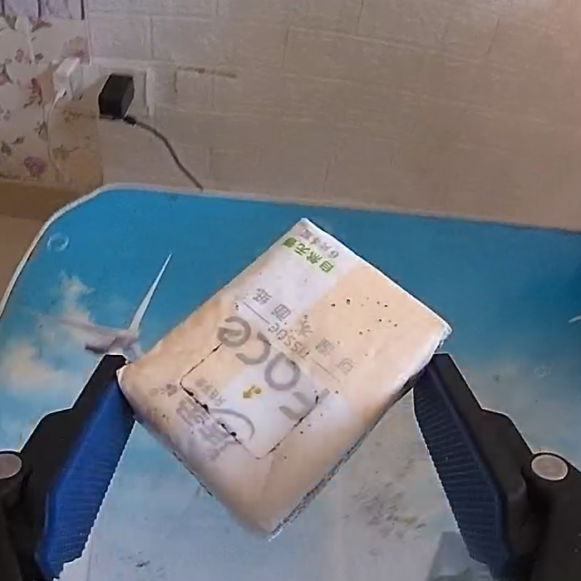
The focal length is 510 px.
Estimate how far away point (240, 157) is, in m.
0.84
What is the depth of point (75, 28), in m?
0.69
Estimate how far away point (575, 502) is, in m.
0.06
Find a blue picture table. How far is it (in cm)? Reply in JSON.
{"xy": [503, 275], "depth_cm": 24.8}
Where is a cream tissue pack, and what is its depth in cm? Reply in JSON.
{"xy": [283, 383], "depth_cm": 10.0}
